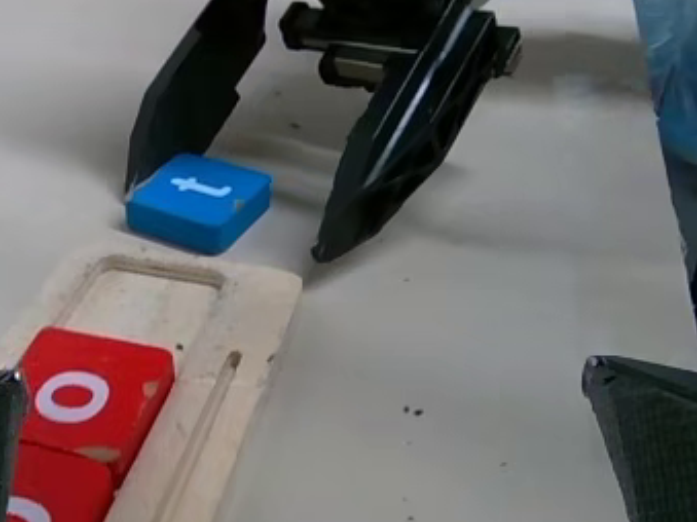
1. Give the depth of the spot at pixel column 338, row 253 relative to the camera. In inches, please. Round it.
8 in
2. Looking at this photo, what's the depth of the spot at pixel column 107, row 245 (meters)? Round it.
0.21 m
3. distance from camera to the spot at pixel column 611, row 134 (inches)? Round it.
11 in
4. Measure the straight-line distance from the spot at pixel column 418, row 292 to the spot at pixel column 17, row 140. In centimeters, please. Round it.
14 cm
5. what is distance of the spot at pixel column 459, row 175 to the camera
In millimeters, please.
257 mm
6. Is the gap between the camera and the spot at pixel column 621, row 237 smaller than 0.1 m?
No
